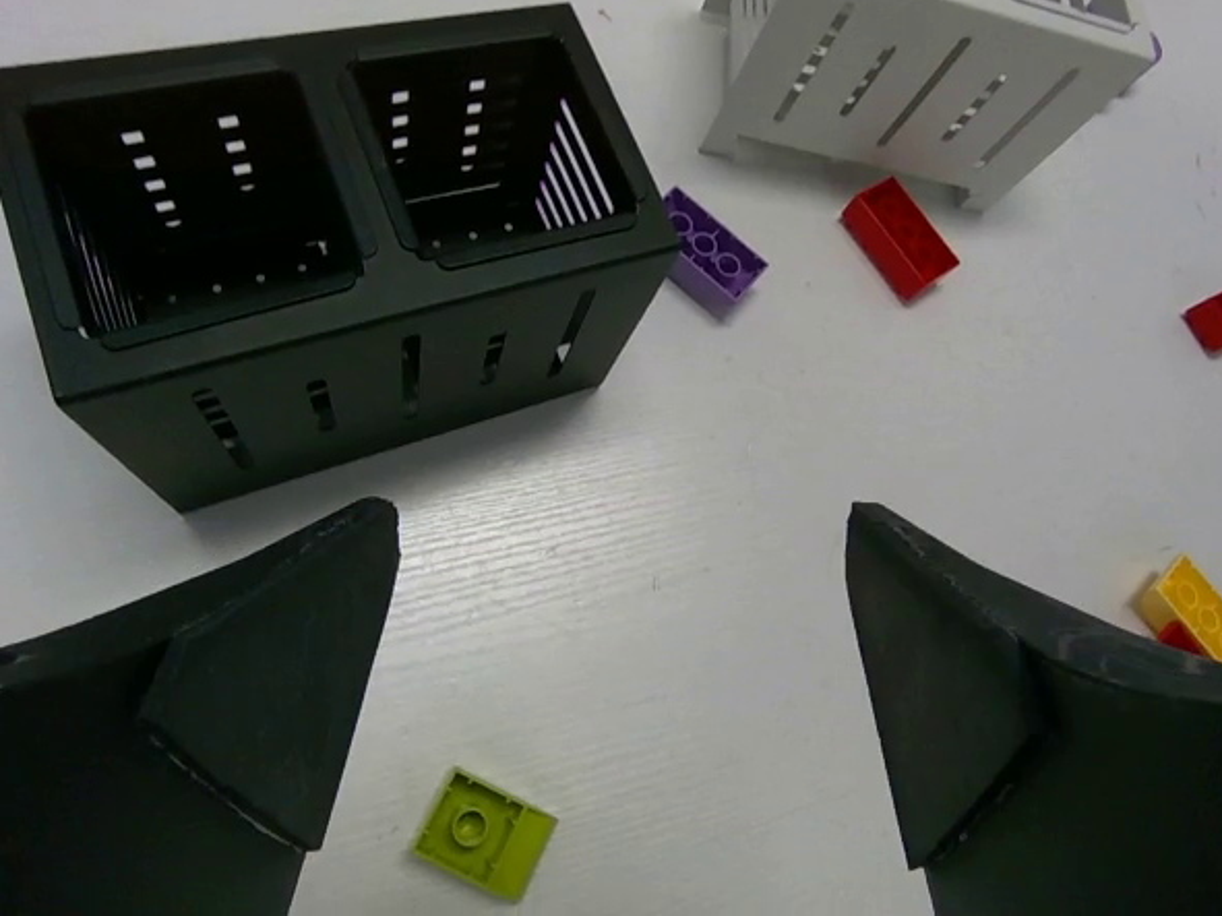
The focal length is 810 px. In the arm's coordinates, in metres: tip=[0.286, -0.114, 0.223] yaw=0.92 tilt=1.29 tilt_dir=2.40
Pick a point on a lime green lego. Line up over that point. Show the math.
Lime green lego: at (484, 834)
Going straight down, the gripper lands at: (483, 655)
Error right in the image ≈ 0.004 m
Error up in the image ≈ -0.066 m
Image right, in the arm's axes = (cos(yaw), sin(yaw)) = (cos(0.92), sin(0.92)) = (0.606, 0.796)
Image up, in the arm's axes = (-sin(yaw), cos(yaw)) = (-0.796, 0.606)
Move = error right · image right + error up · image up = 0.004 · (0.606, 0.796) + (-0.066) · (-0.796, 0.606) = (0.055, -0.037) m
Target = tip + move = (0.286, -0.114) + (0.055, -0.037) = (0.341, -0.151) m
Distance to move = √(0.055² + (-0.037)²) = 0.066 m
Lined up to begin with (within 0.02 m)? 0.066 ≥ 0.02, so no
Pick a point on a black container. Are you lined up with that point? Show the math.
Black container: at (311, 253)
Going straight down, the gripper lands at: (483, 655)
Error right in the image ≈ -0.090 m
Error up in the image ≈ 0.160 m
Image right, in the arm's axes = (cos(yaw), sin(yaw)) = (cos(0.92), sin(0.92)) = (0.606, 0.796)
Image up, in the arm's axes = (-sin(yaw), cos(yaw)) = (-0.796, 0.606)
Move = error right · image right + error up · image up = -0.090 · (0.606, 0.796) + 0.160 · (-0.796, 0.606) = (-0.182, 0.025) m
Target = tip + move = (0.286, -0.114) + (-0.182, 0.025) = (0.104, -0.089) m
Distance to move = √((-0.182)² + 0.025²) = 0.184 m
Lined up (within 0.02 m)? 0.184 ≥ 0.02, so no
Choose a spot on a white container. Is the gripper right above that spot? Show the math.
White container: at (939, 52)
Going straight down, the gripper lands at: (483, 655)
Error right in the image ≈ 0.181 m
Error up in the image ≈ 0.275 m
Image right, in the arm's axes = (cos(yaw), sin(yaw)) = (cos(0.92), sin(0.92)) = (0.606, 0.796)
Image up, in the arm's axes = (-sin(yaw), cos(yaw)) = (-0.796, 0.606)
Move = error right · image right + error up · image up = 0.181 · (0.606, 0.796) + 0.275 · (-0.796, 0.606) = (-0.109, 0.311) m
Target = tip + move = (0.286, -0.114) + (-0.109, 0.311) = (0.177, 0.197) m
Distance to move = √((-0.109)² + 0.311²) = 0.330 m
Lined up (within 0.02 m)? 0.330 ≥ 0.02, so no
